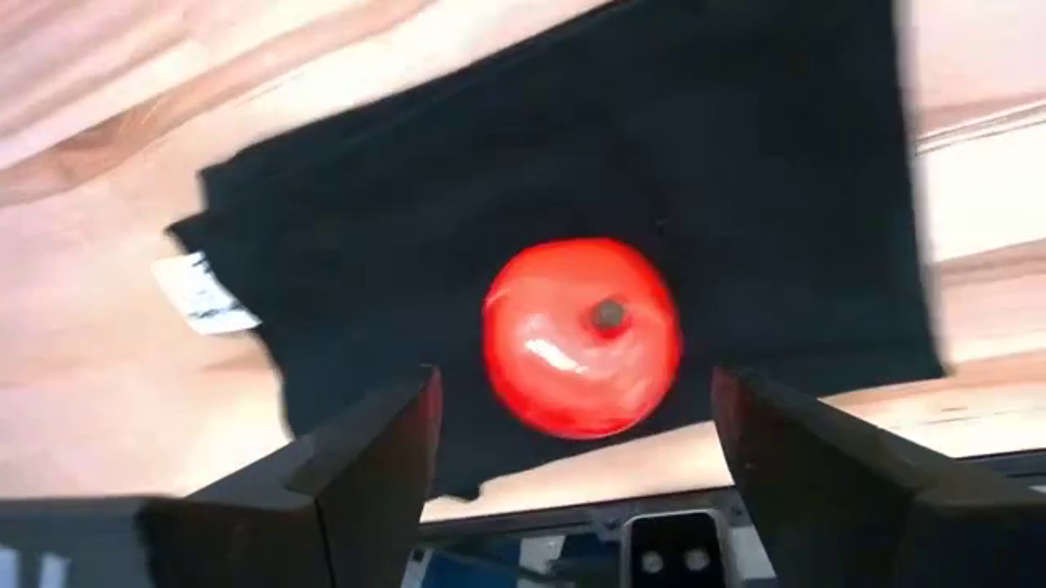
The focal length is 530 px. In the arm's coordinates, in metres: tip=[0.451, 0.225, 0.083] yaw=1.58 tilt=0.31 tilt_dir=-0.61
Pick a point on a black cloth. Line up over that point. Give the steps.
Black cloth: at (680, 129)
Spot straight below the gripper: (601, 276)
Offset right in the picture: about 0.017 m
Offset up in the picture: about 0.032 m
Picture right, in the arm's axes = (cos(yaw), sin(yaw)) = (cos(1.58), sin(1.58)) = (-0.009, 1.000)
Picture up, in the arm's axes = (-sin(yaw), cos(yaw)) = (-1.000, -0.009)
Move = offset right * picture right + offset up * picture up = 0.017 * (-0.009, 1.000) + 0.032 * (-1.000, -0.009) = (-0.032, 0.017) m
Target = tip + move = (0.451, 0.225) + (-0.032, 0.017) = (0.419, 0.242) m
Distance to move = sqrt((-0.032)^2 + 0.017^2) = 0.036 m
Lined up before the move (within 0.02 m)? 0.036 >= 0.02, so no
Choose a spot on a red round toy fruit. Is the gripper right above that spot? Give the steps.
Red round toy fruit: at (579, 309)
Spot straight below the gripper: (601, 276)
Offset right in the picture: about -0.004 m
Offset up in the picture: about -0.006 m
Picture right, in the arm's axes = (cos(yaw), sin(yaw)) = (cos(1.58), sin(1.58)) = (-0.009, 1.000)
Picture up, in the arm's axes = (-sin(yaw), cos(yaw)) = (-1.000, -0.009)
Move = offset right * picture right + offset up * picture up = -0.004 * (-0.009, 1.000) + (-0.006) * (-1.000, -0.009) = (0.006, -0.004) m
Target = tip + move = (0.451, 0.225) + (0.006, -0.004) = (0.457, 0.221) m
Distance to move = sqrt(0.006^2 + (-0.004)^2) = 0.007 m
Lined up (within 0.02 m)? 0.007 < 0.02, so yes
